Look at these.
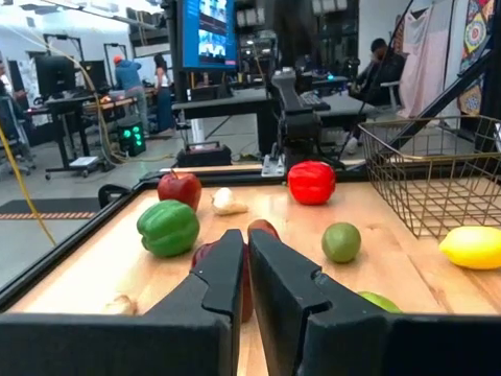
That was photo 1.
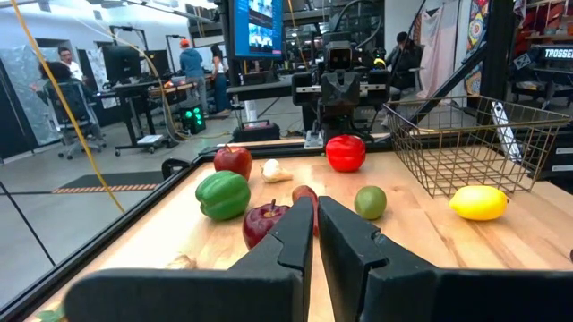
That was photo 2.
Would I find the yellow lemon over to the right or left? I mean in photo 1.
Right
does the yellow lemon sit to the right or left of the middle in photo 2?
Right
